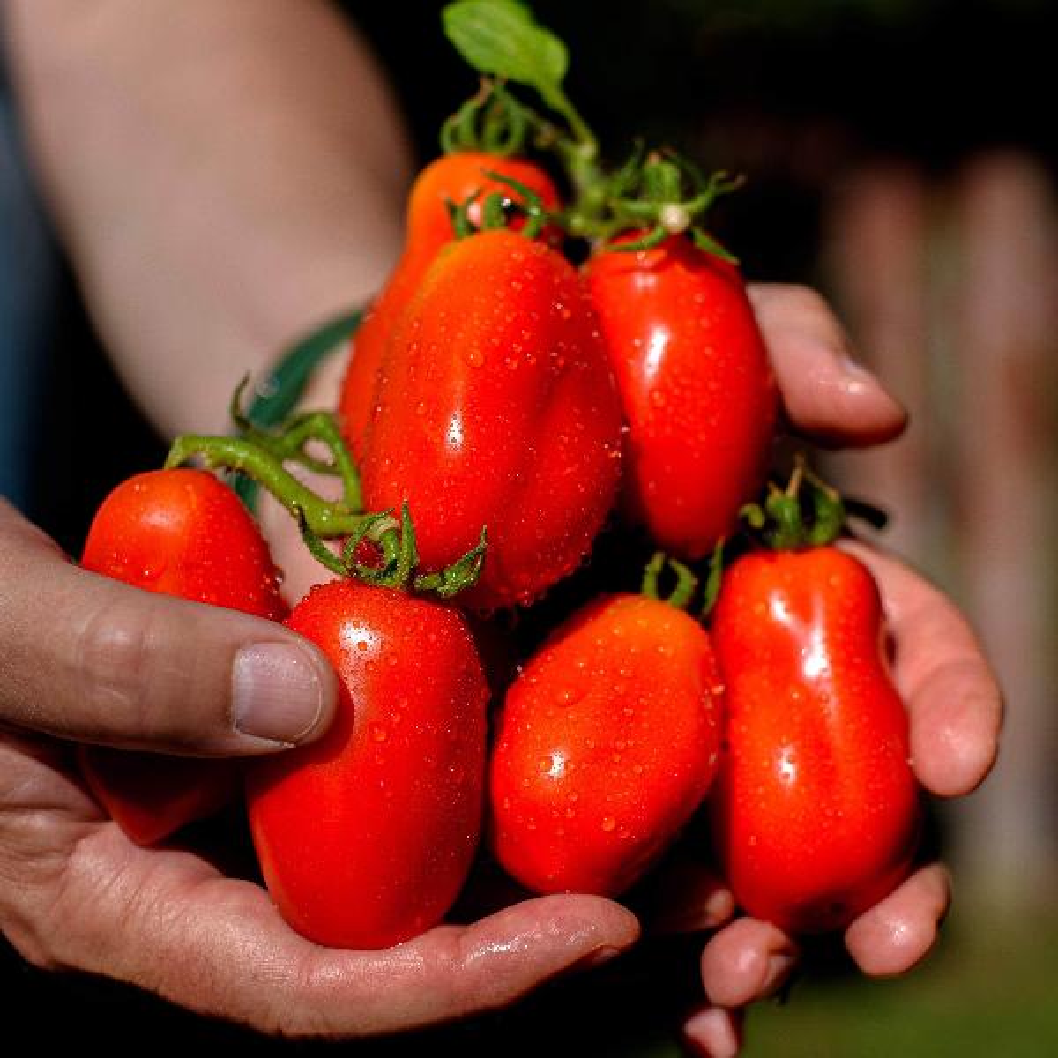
required jaw opening for the tomato at 810,741: 0.031 meters
camera-to-tomato at 810,741 distance: 0.393 meters
the tomato at 810,741 longest visible dimension: 0.065 meters
